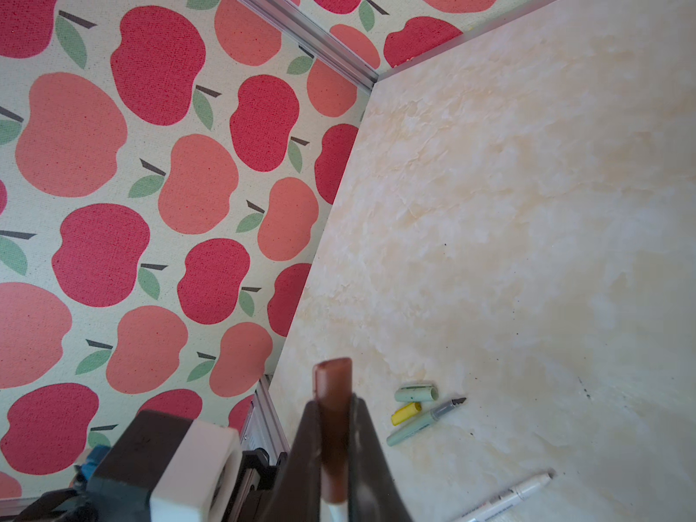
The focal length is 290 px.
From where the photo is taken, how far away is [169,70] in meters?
0.508

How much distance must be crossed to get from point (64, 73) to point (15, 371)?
19.40 inches

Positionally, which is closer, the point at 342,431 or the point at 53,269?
the point at 342,431

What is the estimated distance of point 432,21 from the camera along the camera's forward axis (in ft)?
1.566

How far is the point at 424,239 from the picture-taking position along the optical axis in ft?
1.339

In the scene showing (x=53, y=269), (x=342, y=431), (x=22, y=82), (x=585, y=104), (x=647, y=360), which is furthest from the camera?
(x=53, y=269)

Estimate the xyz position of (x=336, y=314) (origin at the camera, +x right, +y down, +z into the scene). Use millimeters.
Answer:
(-23, 90, 537)

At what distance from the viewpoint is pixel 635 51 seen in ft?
0.857

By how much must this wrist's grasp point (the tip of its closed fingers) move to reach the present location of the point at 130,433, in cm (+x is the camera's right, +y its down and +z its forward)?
(-8.4, 2.0, 2.3)

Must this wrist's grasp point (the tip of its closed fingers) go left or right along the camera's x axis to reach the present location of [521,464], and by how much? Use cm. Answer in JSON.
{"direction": "right", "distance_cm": 15.0}

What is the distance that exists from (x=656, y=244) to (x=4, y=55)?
81.2 cm

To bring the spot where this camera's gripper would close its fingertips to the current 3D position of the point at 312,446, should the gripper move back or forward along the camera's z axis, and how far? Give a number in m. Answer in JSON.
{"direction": "back", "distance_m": 0.023}

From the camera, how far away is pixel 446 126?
42.8 cm

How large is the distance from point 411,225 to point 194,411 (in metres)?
0.640

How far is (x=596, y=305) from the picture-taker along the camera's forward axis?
0.244 metres

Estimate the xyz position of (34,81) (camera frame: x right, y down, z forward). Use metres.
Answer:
(-0.495, -0.264, 0.423)

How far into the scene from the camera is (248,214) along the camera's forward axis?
2.082 ft

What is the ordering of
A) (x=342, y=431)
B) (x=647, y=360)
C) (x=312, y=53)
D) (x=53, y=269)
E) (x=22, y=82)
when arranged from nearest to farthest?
1. (x=342, y=431)
2. (x=647, y=360)
3. (x=22, y=82)
4. (x=53, y=269)
5. (x=312, y=53)

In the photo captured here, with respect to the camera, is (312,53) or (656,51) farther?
(312,53)

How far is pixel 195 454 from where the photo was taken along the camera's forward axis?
0.386 feet

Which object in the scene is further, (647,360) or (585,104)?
(585,104)

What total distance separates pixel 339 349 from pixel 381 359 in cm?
10.3

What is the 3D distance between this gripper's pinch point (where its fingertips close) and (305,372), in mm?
509

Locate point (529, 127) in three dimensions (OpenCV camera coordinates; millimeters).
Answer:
(198, -138, 324)

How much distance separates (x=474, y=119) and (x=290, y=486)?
0.431 metres

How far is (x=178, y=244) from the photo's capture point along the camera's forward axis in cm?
57.9

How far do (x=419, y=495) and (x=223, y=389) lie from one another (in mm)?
536
